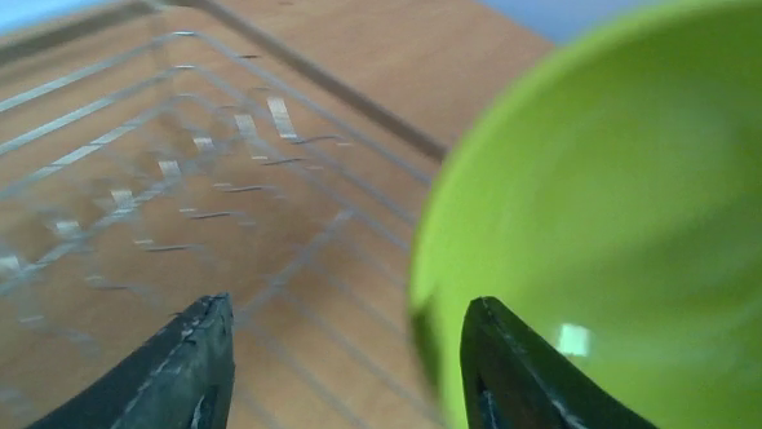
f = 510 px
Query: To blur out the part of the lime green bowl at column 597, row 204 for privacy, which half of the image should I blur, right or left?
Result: right
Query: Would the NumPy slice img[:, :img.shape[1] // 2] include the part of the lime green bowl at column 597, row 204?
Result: no
